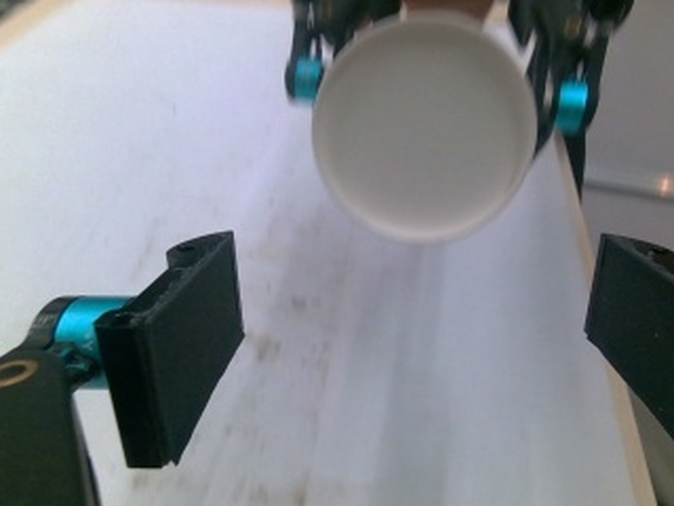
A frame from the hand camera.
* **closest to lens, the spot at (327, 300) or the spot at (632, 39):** the spot at (327, 300)
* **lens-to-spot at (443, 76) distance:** 12.9 cm
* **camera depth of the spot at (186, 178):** 32.7 cm
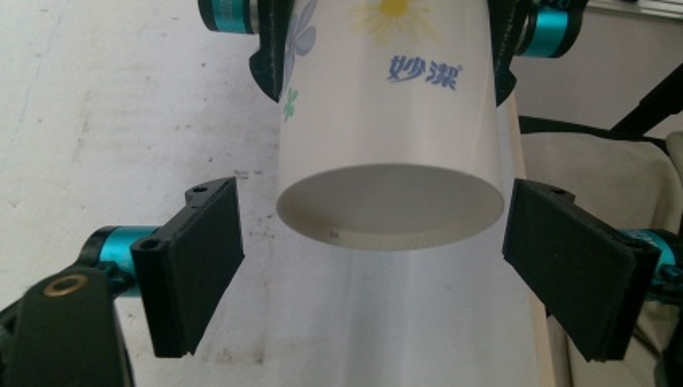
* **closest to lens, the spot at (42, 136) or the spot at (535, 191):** the spot at (535, 191)
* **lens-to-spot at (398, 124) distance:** 7.2 cm
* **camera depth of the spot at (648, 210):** 35.4 cm
